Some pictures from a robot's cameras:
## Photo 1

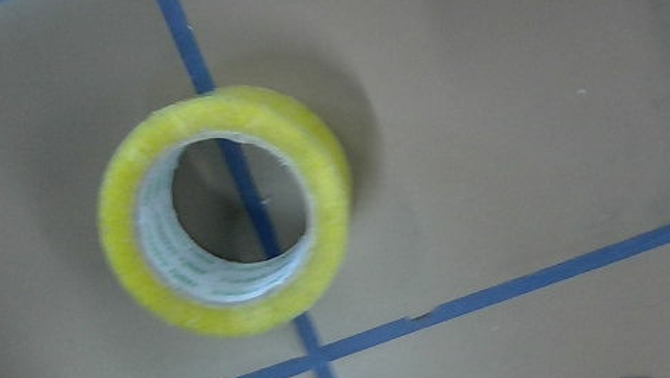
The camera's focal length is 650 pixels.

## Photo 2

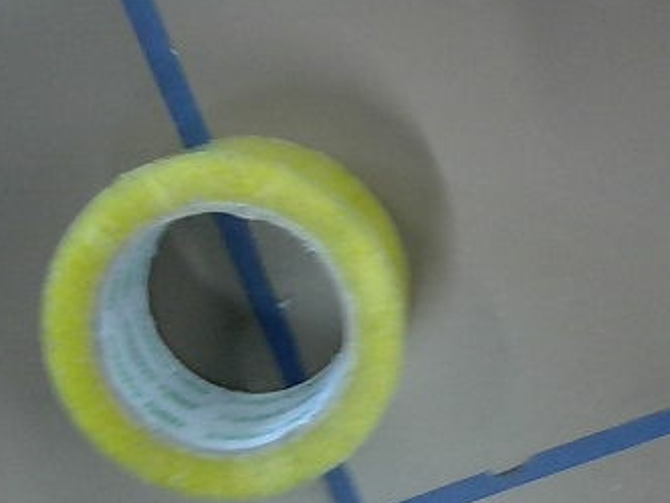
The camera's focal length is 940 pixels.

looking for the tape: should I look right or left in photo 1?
Left.
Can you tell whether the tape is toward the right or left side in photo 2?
Left.
